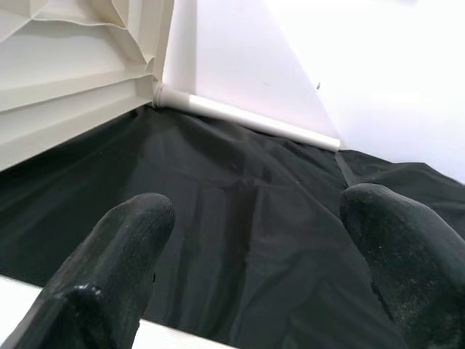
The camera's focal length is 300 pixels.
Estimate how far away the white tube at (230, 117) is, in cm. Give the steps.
True size: about 36.0 cm
Endpoints: (155, 93), (335, 151)
Apparent size = sqrt((335 - 155)^2 + (151 - 93)^2) = 189 px
Depth = focal length * true size / apparent size = 300 * 36.0 / 189 = 57.1 cm
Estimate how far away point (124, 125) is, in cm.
41.5
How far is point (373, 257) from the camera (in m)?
0.082
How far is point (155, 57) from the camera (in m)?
0.528
